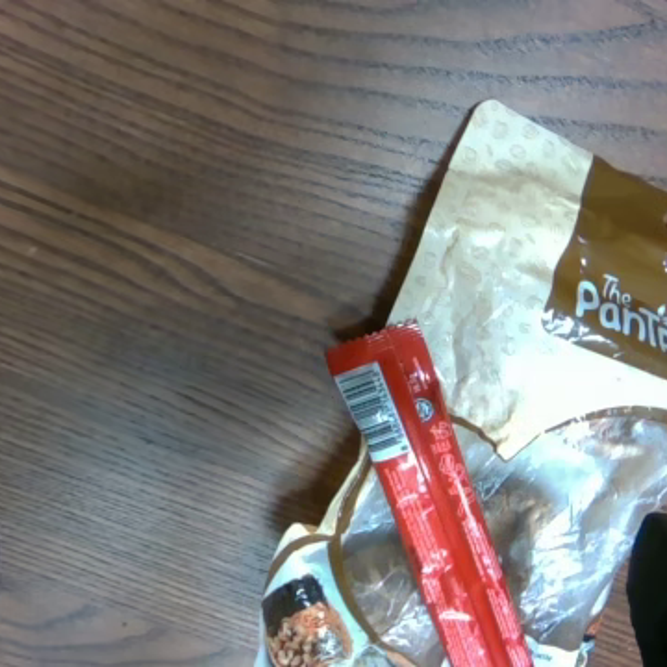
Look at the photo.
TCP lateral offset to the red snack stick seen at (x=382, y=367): Right 2.8cm.
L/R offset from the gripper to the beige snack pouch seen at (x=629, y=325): Right 10.7cm.
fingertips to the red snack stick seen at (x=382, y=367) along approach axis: 10.5cm.
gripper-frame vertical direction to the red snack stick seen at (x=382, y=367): Down.
